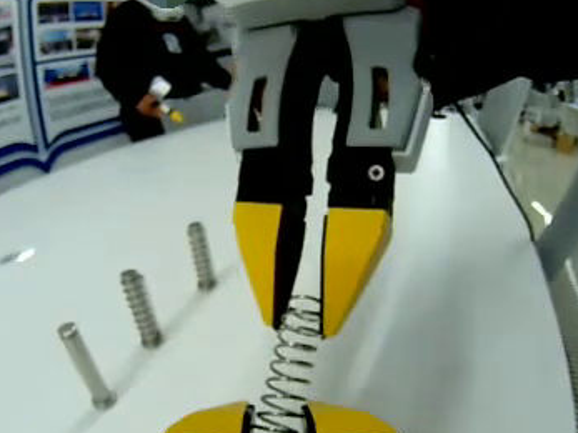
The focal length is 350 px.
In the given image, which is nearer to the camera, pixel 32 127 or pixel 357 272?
pixel 357 272

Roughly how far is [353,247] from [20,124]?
7.607ft

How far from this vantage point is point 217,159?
77.2 centimetres

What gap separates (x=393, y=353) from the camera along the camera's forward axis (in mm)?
204

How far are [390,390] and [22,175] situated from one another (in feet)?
7.56

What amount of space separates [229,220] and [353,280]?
32.7cm

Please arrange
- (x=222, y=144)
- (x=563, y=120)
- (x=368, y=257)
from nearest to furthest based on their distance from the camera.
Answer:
(x=368, y=257), (x=222, y=144), (x=563, y=120)

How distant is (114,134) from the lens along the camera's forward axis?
7.584 ft

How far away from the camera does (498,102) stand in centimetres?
105.6

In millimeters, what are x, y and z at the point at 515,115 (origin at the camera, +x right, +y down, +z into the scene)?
(690, -315, 885)

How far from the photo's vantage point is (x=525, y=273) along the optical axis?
0.27 metres

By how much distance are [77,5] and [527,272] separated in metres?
2.71

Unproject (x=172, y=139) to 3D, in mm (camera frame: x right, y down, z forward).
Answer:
(-405, -276, 1172)

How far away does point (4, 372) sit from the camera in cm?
18.3

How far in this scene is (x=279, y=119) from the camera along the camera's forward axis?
5.23 inches

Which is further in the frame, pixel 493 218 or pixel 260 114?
pixel 493 218

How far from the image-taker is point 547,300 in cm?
22.8
